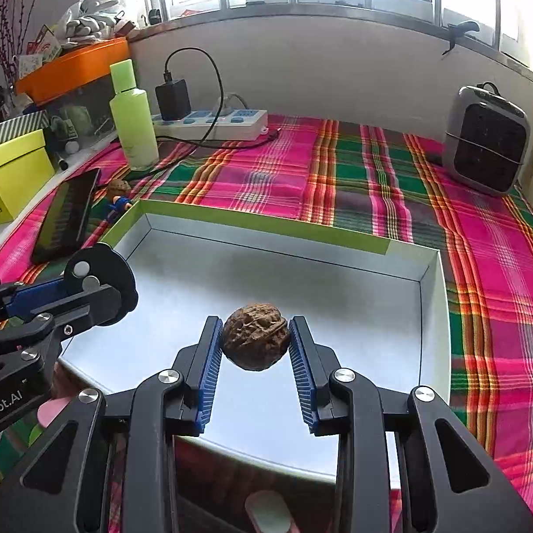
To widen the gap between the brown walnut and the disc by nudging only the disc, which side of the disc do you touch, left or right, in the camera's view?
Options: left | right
right
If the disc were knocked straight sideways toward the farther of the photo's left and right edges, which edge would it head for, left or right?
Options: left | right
right
